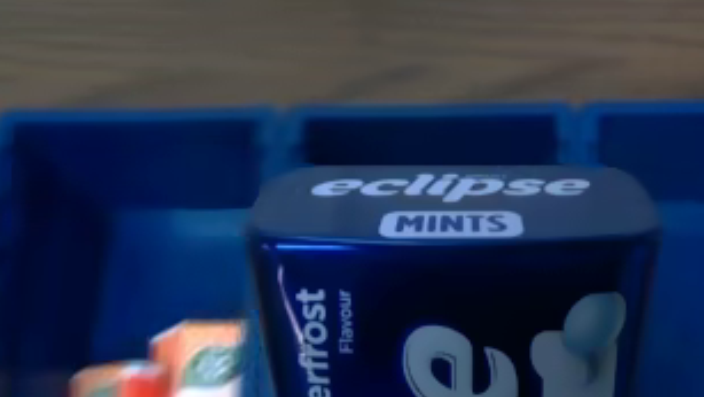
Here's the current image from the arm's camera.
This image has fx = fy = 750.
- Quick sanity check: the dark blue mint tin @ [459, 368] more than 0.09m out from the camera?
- Nope.
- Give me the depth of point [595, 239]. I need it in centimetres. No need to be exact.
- 6cm.
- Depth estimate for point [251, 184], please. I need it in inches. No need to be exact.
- 12in.
